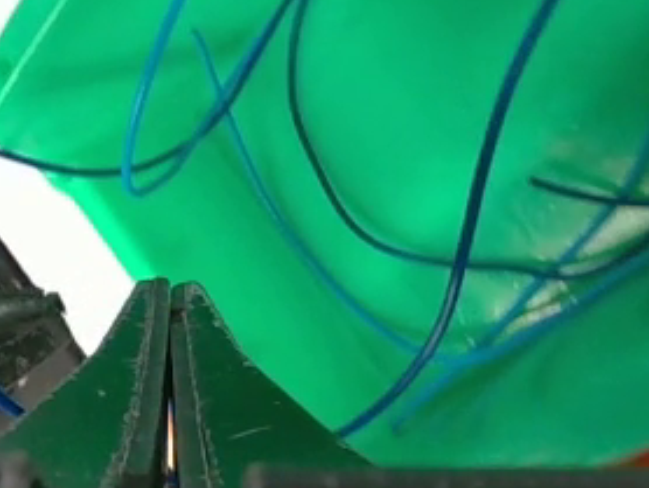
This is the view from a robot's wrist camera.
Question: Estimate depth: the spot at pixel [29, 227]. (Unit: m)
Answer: approximately 0.308 meters

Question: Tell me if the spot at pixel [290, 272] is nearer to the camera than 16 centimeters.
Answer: no

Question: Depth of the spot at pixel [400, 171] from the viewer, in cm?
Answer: approximately 21.7 centimeters

